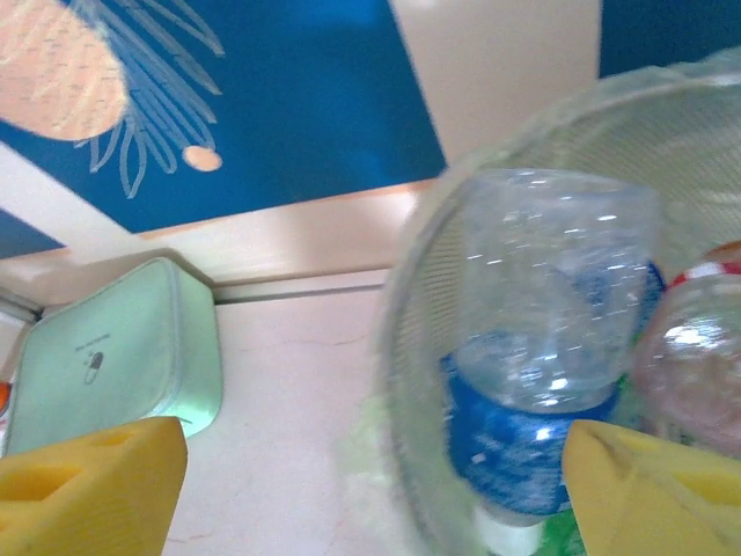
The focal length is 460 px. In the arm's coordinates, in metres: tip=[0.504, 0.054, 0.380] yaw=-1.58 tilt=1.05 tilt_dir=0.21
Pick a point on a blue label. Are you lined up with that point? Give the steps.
Blue label: pixel (505, 451)
Spot straight below the gripper: (467, 493)
Gap right in the image: about 0.019 m
Gap up in the image: about 0.011 m
Image right, in the arm's axes = (cos(yaw), sin(yaw)) = (cos(-1.58), sin(-1.58)) = (-0.009, -1.000)
Image up, in the arm's axes = (-sin(yaw), cos(yaw)) = (1.000, -0.009)
Move = gap right * image right + gap up * image up = 0.019 * (-0.009, -1.000) + 0.011 * (1.000, -0.009) = (0.011, -0.019) m
Target = tip + move = (0.504, 0.054) + (0.011, -0.019) = (0.515, 0.035) m
Length of the move = sqrt(0.011^2 + (-0.019)^2) = 0.022 m
Lined up (within 0.02 m)? 0.022 >= 0.02, so no
